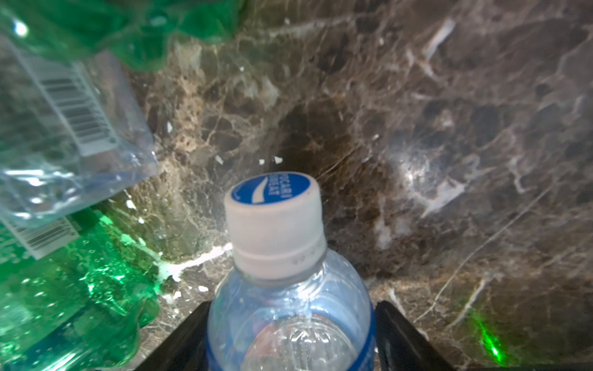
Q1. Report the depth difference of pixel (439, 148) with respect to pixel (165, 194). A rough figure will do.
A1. -3 cm

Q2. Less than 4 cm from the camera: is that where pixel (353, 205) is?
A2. No

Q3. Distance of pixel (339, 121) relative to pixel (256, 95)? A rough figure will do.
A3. 4 cm

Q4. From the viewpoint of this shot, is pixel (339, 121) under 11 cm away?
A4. Yes

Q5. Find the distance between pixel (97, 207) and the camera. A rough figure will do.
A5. 13 cm

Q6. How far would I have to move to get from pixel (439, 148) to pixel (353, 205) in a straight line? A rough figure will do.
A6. 4 cm

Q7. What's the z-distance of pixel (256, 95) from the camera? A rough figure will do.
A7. 9 cm

